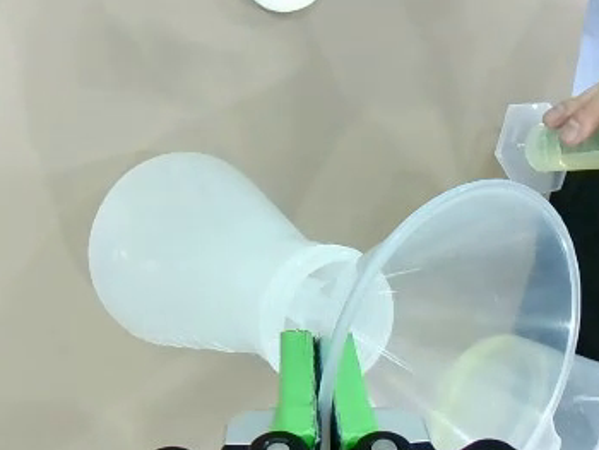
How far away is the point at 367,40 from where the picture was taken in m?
0.383

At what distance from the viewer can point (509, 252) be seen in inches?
6.57

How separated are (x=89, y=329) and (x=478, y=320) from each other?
0.221 m

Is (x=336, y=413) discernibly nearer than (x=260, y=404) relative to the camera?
Yes

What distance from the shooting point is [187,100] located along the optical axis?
0.333 metres

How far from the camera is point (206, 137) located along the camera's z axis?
33.9cm

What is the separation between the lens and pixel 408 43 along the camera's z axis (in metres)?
0.398

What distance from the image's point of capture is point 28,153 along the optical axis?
11.65 inches

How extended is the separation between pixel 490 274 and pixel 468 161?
27.7 cm

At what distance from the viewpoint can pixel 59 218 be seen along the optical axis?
1.006 feet

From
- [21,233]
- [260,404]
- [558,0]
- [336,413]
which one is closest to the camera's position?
[336,413]

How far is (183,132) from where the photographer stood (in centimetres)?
33.4

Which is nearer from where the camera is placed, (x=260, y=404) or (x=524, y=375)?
(x=524, y=375)

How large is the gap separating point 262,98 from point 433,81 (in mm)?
130

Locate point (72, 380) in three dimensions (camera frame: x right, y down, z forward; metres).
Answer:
(-0.124, 0.085, 0.318)

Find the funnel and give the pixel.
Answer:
(485,276)

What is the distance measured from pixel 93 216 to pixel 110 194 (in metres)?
0.015

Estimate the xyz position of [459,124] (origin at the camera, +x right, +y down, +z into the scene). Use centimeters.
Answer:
(11.3, -7.1, 42.5)
